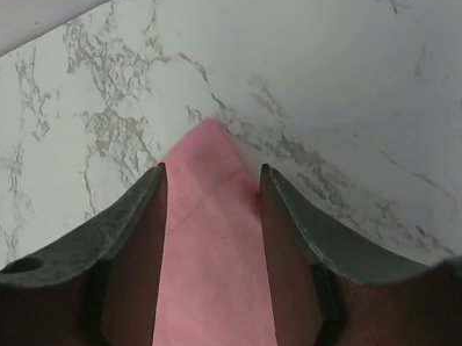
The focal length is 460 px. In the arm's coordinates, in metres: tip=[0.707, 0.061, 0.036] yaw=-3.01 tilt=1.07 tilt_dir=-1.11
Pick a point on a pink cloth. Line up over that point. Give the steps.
Pink cloth: at (214, 336)
Spot straight below the gripper: (230, 179)
Offset right in the picture ≈ -0.008 m
Offset up in the picture ≈ -0.055 m
Picture right, in the arm's axes = (cos(yaw), sin(yaw)) = (cos(-3.01), sin(-3.01)) = (-0.991, -0.131)
Picture up, in the arm's axes = (-sin(yaw), cos(yaw)) = (0.131, -0.991)
Move = offset right · picture right + offset up · picture up = -0.008 · (-0.991, -0.131) + (-0.055) · (0.131, -0.991) = (0.001, 0.056) m
Goal = tip + move = (0.707, 0.061) + (0.001, 0.056) = (0.708, 0.117) m
Distance to move = √(0.001² + 0.056²) = 0.056 m
Lined up already (within 0.02 m)? 0.056 ≥ 0.02, so no
